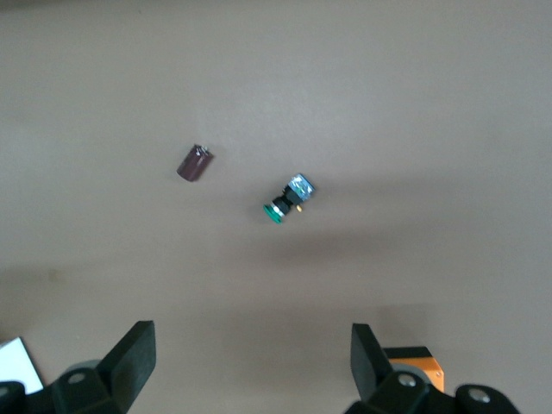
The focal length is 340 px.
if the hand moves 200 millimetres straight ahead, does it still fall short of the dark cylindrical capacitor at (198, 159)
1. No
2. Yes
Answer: 2.
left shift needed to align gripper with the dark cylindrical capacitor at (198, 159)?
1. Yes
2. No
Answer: 1.
